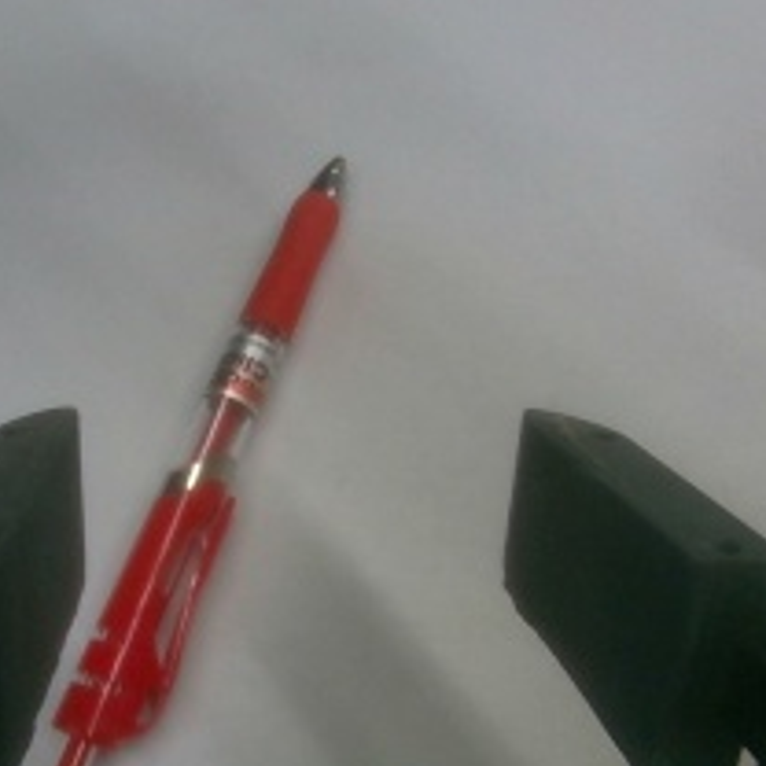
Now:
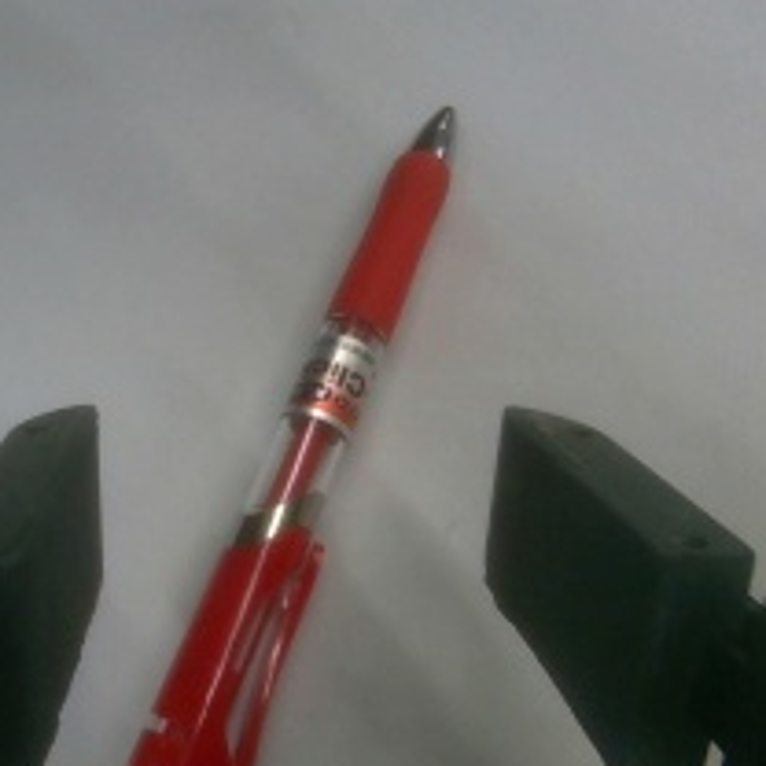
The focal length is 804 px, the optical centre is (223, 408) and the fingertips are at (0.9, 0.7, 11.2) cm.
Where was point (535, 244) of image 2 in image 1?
[412, 264]
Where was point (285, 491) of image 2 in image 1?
[202, 453]
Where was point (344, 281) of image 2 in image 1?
[253, 294]
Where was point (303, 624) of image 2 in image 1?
[219, 565]
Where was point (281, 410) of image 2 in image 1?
[200, 394]
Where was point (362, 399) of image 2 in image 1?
[266, 384]
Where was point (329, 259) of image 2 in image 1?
[239, 279]
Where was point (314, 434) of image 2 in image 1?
[226, 410]
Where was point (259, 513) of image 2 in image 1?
[181, 470]
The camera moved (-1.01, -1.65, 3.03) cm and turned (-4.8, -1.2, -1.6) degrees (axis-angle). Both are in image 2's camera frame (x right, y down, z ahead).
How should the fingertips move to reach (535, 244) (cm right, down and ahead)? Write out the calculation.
Match in image 1: (412, 264)
Lens distortion: small
Without the rotation = (412, 264) rotated by (4.8, 1.2, 1.6) degrees = (439, 198)
Disparity in x = 439 - 535 = -96 px
Pixels from centre = 439 - 223 = 216 px
Depth = (focal length · move right - pixels from centre · move ahead) / disparity = (804 · (-1.01) - 216 · 3.03) / (-96) = (-812.04 - 654.48) / (-96) = -1466.52 / (-96) = 15.3 cm
Right of the camera = (x - centre x) · depth / focal length = (535 - 223) · 15.3 / 804 = 5.9 cm
Down from the camera = (y - centre y) · depth / focal length = (244 - 408) · 15.3 / 804 = -3.1 cm
Offset = (right, down, depth) - fingertips = (5.9, -3.1, 15.3) - (0.9, 0.7, 11.2) = (5.0, -3.8, 4.1) cm
If I closed now, would that point be between the fingertips? no
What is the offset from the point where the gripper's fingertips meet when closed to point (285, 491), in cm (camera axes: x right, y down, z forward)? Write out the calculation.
Match in image 1: (202, 453)
Lens distortion: small
Without the rotation = (202, 453) rotated by (4.8, 1.2, 1.6) degrees = (219, 385)
Disparity in y = 385 - 491 = -106 px
Pixels from centre = 385 - 408 = -23 px
Depth = (focal length · move down - pixels from centre · move ahead) / disparity = (804 · (-1.65) - (-23) · 3.03) / (-106) = (-1326.6 - (-69.69)) / (-106) = -1256.91 / (-106) = 11.9 cm
Right of the camera = (x - centre x) · depth / focal length = (285 - 223) · 11.9 / 804 = 0.9 cm
Down from the camera = (y - centre y) · depth / focal length = (491 - 408) · 11.9 / 804 = 1.2 cm
Offset = (right, down, depth) - fingertips = (0.9, 1.2, 11.9) - (0.9, 0.7, 11.2) = (0.0, 0.5, 0.7) cm
If I closed now, would that point be between the fingertips? yes
